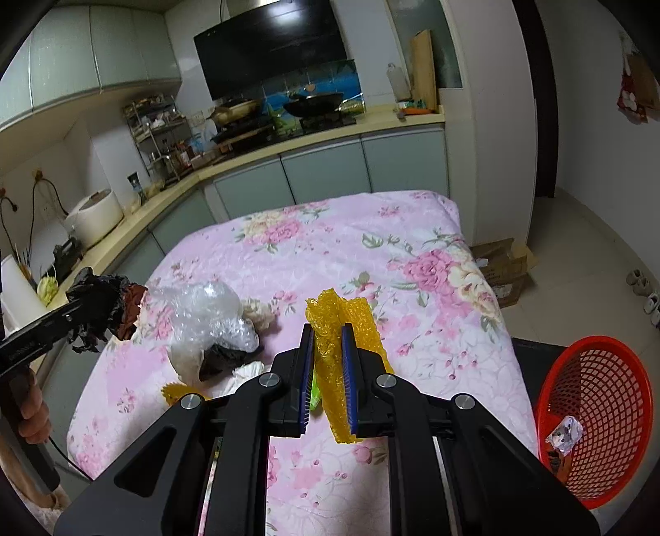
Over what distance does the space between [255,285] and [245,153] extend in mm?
939

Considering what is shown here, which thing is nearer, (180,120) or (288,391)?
(288,391)

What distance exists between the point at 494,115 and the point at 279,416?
3.283 feet

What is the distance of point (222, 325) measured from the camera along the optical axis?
0.765 feet

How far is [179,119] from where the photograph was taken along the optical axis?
3.976ft

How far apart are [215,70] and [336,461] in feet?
5.81

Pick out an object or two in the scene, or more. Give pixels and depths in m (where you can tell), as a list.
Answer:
- clear plastic bag (206, 318)
- red mesh basket (594, 425)
- yellow foam net (330, 364)
- pink flowered tablecloth (351, 256): 0.372 m

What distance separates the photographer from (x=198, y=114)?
1.30 metres

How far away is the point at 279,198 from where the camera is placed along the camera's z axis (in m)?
1.15

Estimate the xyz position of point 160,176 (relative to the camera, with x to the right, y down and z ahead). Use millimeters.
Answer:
(-958, -542, 1152)

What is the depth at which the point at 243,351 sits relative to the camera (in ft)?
0.84

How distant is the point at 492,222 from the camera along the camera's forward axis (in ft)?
2.90

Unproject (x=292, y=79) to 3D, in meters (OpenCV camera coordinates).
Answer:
(-0.215, -1.172, 1.216)

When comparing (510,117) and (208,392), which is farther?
(510,117)

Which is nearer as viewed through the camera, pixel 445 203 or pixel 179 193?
pixel 445 203

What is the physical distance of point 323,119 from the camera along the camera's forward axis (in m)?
1.17

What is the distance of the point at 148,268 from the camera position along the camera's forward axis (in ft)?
2.43

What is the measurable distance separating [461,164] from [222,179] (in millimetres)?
1076
